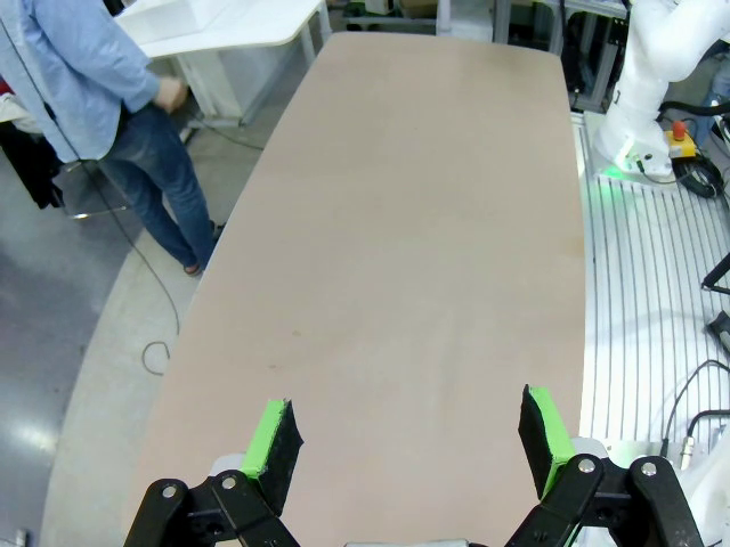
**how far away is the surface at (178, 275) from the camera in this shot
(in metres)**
Maybe 1.782 m.

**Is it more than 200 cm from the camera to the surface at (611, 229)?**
Nope.

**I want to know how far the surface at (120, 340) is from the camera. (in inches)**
That's 64.7 in.

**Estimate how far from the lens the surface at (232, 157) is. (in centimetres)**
220.3 cm, roughly.

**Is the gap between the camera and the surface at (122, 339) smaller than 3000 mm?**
Yep.

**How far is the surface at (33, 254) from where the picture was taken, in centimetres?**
Around 197.9 cm.

